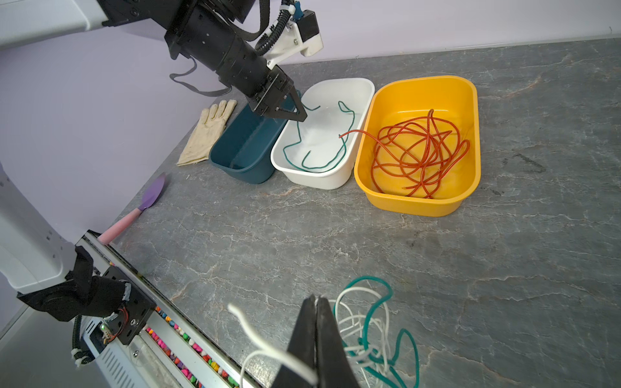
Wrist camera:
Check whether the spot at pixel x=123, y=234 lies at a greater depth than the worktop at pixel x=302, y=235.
Yes.
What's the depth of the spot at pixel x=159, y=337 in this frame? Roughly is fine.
38 cm.
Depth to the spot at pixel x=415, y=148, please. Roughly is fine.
40 cm.
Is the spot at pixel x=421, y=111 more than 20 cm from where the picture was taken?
Yes.
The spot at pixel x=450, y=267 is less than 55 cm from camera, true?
Yes.
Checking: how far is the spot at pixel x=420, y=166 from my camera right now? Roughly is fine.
36 cm.
